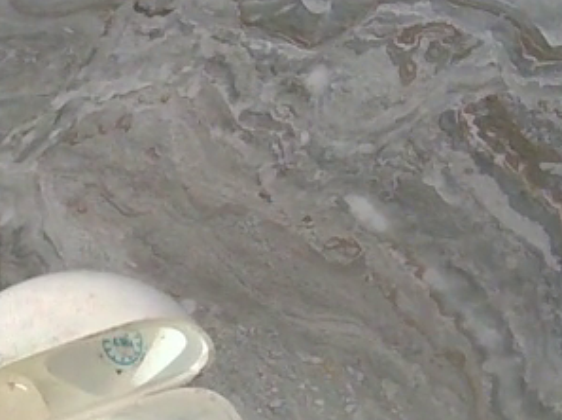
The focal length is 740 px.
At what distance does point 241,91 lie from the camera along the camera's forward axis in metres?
0.509

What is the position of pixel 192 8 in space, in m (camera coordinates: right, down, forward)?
(-0.070, -0.154, 0.575)

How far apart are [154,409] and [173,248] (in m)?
0.360

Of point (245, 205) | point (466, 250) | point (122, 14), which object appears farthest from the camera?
point (122, 14)

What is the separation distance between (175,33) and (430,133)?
224mm

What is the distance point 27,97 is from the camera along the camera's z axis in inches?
23.06

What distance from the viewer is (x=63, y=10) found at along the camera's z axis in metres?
0.634

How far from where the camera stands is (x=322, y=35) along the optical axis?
513 millimetres

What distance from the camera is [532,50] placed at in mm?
452

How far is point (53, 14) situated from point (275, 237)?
33.7cm

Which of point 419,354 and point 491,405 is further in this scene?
point 419,354

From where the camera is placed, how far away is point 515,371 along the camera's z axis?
0.354 meters

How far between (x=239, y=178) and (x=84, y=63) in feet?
0.656

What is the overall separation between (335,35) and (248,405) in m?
0.256

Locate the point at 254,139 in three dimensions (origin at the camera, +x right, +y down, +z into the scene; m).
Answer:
(-0.018, -0.045, 0.482)

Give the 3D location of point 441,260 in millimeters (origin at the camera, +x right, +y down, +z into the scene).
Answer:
(81, 26, 396)

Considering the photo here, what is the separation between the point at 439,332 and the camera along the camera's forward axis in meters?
0.376

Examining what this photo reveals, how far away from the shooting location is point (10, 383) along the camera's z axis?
95mm

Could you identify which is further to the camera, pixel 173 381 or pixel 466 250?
pixel 466 250

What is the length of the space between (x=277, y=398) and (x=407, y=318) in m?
0.077

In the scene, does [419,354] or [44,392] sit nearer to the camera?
[44,392]

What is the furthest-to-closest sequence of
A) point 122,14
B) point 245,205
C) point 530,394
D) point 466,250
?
point 122,14 > point 245,205 > point 466,250 > point 530,394

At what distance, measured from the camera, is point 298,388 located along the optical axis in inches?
14.97
